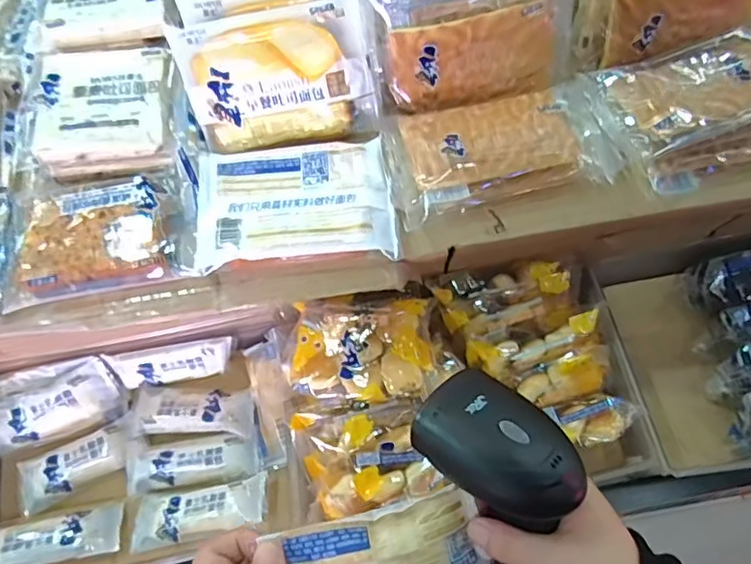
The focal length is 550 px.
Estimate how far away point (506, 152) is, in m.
0.415
